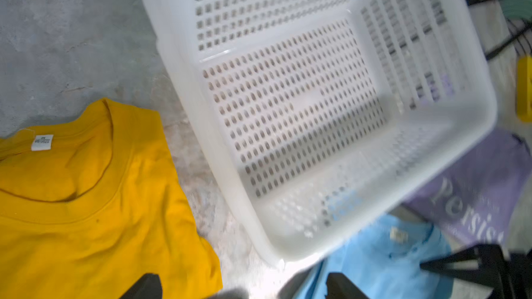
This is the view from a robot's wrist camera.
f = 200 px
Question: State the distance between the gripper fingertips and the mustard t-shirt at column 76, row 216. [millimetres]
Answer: 198 millimetres from the fingertips.

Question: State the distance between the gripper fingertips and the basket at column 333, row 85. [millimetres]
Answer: 290 millimetres from the fingertips.

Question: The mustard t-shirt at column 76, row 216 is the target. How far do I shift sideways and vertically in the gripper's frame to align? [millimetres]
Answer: You'd move 167 millimetres left and 43 millimetres down.

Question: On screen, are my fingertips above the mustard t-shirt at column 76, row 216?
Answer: No.

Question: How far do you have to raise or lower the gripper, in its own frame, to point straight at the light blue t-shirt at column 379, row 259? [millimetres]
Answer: Shift 170 millimetres down.

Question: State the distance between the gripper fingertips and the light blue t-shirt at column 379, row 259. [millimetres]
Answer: 308 millimetres from the fingertips.

